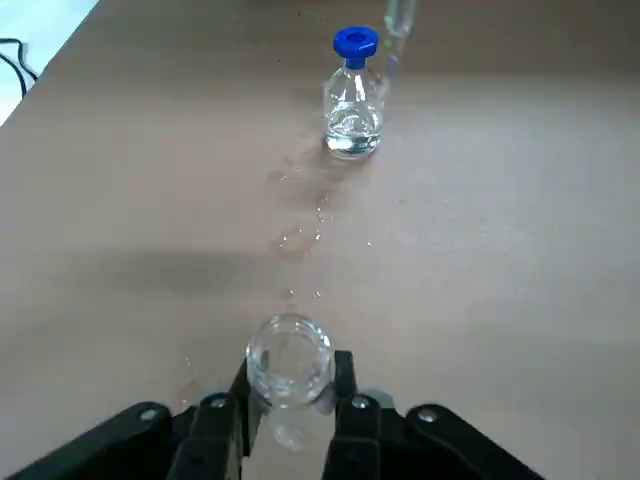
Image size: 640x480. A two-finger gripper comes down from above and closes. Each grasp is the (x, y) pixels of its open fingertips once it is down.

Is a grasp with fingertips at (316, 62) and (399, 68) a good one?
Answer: Yes

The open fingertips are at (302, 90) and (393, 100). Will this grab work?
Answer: No

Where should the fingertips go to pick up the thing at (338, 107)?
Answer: [[322, 74], [388, 74]]

